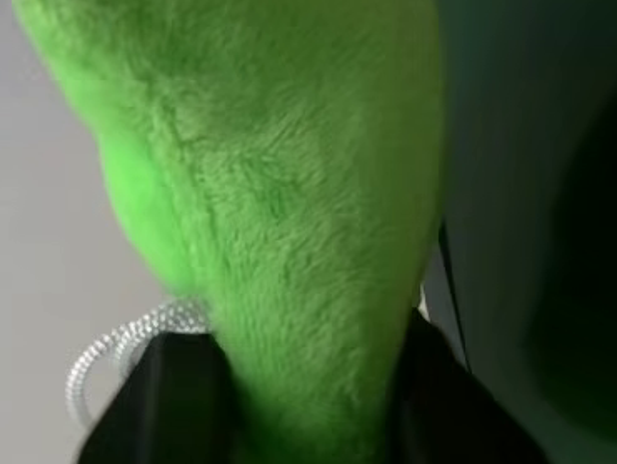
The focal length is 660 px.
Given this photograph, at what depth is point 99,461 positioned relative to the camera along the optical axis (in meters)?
0.06

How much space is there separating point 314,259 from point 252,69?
20 millimetres

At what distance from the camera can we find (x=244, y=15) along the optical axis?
0.200 feet

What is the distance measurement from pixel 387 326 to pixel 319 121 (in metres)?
0.02

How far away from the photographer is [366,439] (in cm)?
7.2

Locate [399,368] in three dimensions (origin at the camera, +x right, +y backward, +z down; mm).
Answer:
(10, -73, 15)

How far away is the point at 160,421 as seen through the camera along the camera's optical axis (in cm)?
6.3

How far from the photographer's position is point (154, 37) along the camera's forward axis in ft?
0.20

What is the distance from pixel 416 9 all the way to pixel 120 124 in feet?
0.11

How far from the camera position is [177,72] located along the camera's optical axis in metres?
0.06

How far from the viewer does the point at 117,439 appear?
62mm

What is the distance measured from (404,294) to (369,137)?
0.02 meters

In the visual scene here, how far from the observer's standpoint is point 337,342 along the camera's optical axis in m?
0.07

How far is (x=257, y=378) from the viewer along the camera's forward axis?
71 millimetres

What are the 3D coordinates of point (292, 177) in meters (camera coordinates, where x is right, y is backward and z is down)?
(-0.002, -0.066, -0.005)

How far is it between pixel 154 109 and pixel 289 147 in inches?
0.54

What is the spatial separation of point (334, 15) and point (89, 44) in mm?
23

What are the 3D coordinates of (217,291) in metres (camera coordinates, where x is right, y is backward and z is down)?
(-0.010, -0.070, 0.006)
